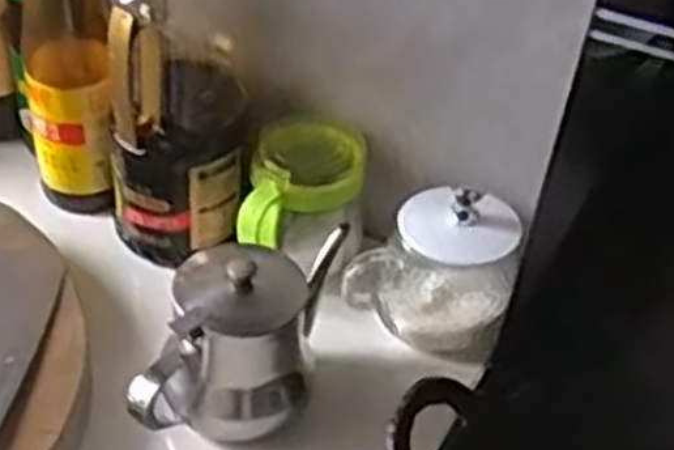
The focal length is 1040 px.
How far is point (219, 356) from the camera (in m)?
0.599
